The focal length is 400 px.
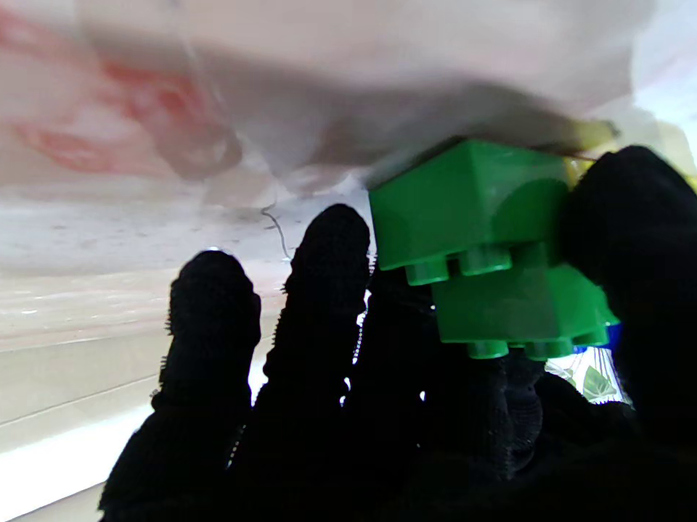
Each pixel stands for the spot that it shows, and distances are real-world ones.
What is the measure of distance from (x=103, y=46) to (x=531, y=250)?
7.2 cm

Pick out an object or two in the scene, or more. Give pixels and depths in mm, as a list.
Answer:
- green brick [520, 311]: 78 mm

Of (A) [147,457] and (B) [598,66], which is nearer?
(B) [598,66]

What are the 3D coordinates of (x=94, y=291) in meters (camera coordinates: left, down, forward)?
(0.101, 0.012, 0.162)

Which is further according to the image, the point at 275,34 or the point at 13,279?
the point at 13,279

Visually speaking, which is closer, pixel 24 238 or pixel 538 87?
pixel 538 87

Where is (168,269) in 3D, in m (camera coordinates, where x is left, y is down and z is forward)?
(0.064, 0.003, 0.144)

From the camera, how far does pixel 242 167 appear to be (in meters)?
0.072

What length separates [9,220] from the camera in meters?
0.079

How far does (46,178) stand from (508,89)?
7.5 centimetres

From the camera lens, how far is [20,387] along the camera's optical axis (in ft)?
1.178

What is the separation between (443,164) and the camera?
7.4cm

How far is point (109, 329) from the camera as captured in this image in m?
0.326

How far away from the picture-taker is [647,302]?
57 mm

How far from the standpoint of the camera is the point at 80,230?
9.2cm

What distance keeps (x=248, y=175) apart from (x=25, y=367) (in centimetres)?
41.2

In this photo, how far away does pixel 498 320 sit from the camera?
0.081m
